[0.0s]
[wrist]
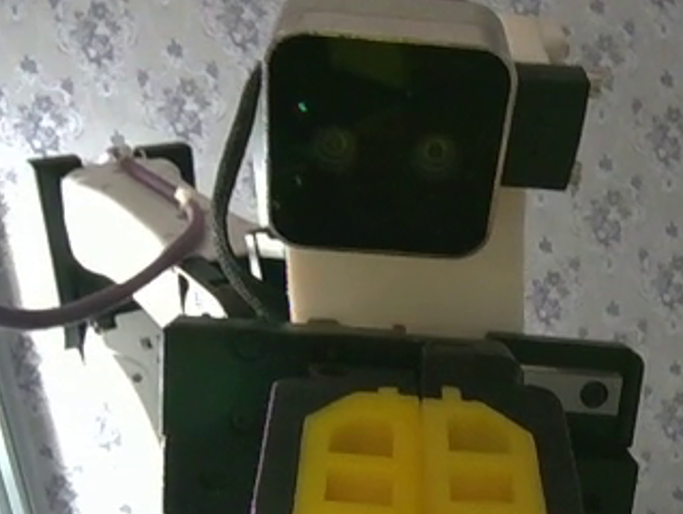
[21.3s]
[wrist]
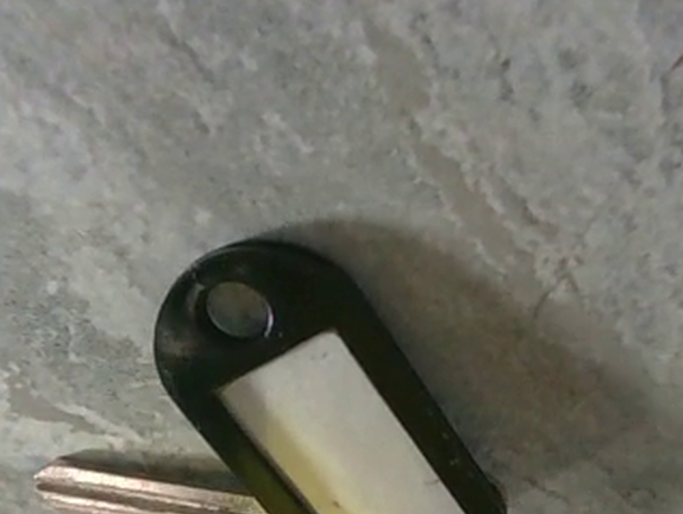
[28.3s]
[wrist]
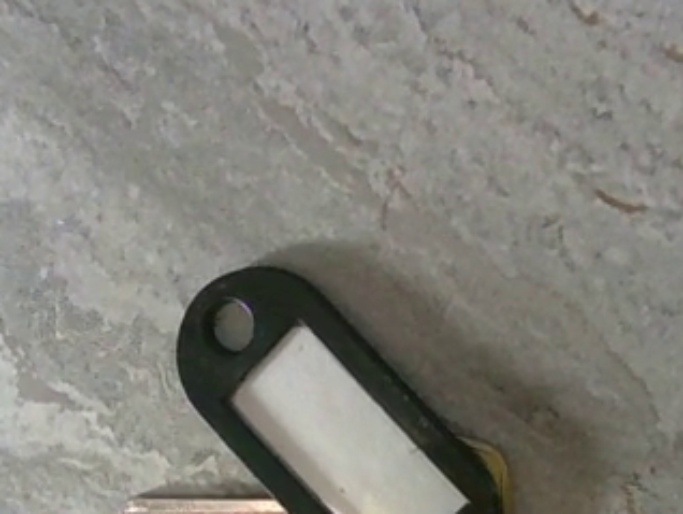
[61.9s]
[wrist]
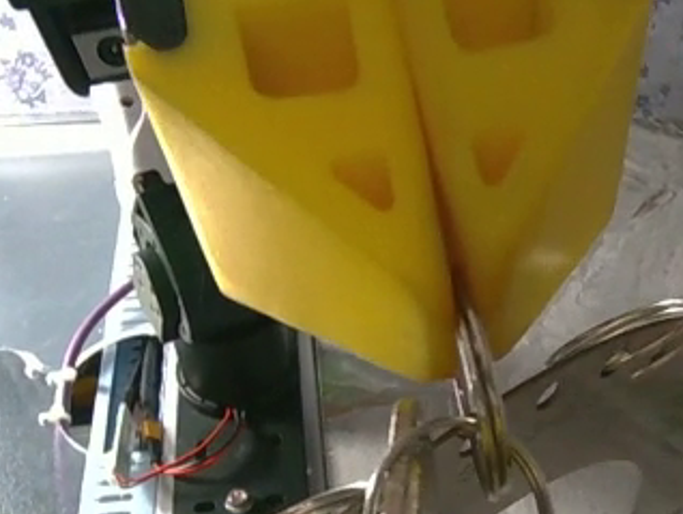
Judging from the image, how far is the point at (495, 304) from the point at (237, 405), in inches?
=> 16.0
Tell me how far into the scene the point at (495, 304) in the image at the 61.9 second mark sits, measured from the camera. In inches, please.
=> 3.0
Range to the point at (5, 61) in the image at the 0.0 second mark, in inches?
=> 28.2
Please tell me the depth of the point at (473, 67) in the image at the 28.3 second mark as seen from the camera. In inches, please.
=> 3.8
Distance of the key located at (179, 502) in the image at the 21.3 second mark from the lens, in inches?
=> 3.9
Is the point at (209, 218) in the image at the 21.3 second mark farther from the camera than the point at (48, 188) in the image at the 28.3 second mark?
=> No.
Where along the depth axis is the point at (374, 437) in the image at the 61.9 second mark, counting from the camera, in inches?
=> 18.5
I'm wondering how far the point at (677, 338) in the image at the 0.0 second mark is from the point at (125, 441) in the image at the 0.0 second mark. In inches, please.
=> 20.2
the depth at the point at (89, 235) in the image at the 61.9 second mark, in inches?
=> 24.2
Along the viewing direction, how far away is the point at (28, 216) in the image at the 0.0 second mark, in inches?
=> 28.8
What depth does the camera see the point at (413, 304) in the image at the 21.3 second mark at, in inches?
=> 3.2
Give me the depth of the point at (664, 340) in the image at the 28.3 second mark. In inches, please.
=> 3.6
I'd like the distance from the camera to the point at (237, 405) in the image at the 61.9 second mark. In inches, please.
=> 18.4
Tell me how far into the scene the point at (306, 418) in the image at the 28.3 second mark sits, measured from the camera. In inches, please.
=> 4.1
